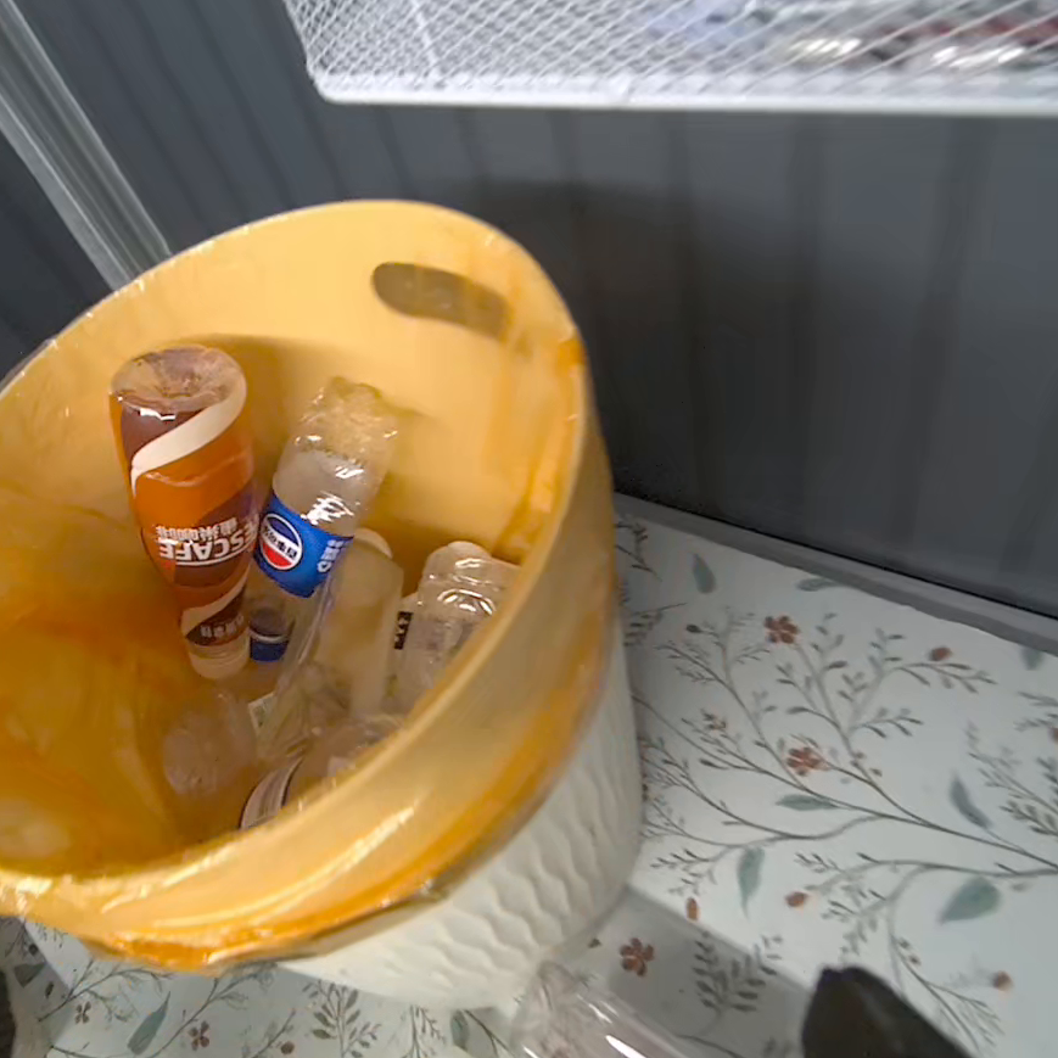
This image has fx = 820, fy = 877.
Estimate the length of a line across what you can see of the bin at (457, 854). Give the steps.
Actual span ≈ 26.3 cm
Edges: (214, 968), (320, 207)
Apparent span = √((320 − 214)² + (968 − 207)²) = 768 px
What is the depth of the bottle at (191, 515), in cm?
37.5
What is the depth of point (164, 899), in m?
0.204
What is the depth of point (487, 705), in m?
0.209
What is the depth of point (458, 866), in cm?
24.2
